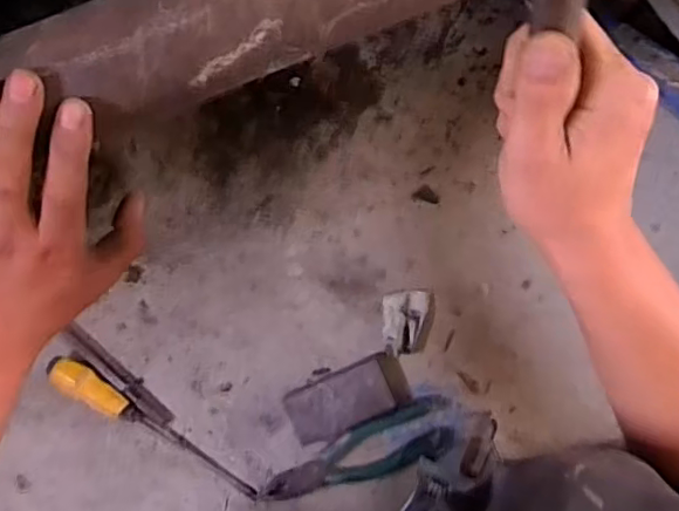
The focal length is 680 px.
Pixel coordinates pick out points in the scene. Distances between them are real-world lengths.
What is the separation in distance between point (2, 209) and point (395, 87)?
48.0 centimetres

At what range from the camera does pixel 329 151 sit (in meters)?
0.720

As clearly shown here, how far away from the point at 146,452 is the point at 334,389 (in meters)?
0.223

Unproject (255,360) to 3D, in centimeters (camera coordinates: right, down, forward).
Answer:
(-8.9, 11.2, 72.6)

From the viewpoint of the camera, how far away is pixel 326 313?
0.720 m

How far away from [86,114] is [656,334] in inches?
11.65

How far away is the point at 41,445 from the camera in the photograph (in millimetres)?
738

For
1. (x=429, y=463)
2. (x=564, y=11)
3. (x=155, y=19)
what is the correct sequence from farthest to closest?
1. (x=429, y=463)
2. (x=155, y=19)
3. (x=564, y=11)

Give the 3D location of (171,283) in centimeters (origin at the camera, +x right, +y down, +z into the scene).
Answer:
(-18.3, 3.0, 73.9)

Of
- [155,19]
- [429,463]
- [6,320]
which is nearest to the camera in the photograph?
[155,19]

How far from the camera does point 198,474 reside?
733mm

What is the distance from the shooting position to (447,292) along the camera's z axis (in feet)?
2.308

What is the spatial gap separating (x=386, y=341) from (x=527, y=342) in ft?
0.477

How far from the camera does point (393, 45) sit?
727 mm

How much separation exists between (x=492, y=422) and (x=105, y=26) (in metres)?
0.537

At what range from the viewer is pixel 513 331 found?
700 mm

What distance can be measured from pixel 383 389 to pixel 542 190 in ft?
1.425

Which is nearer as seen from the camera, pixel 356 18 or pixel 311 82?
pixel 356 18

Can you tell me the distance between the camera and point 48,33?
12.70 inches

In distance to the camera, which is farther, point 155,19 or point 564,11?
point 155,19

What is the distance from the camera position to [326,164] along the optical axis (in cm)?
71.9

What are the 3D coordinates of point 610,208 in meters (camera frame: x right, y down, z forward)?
(0.125, -0.022, 0.312)
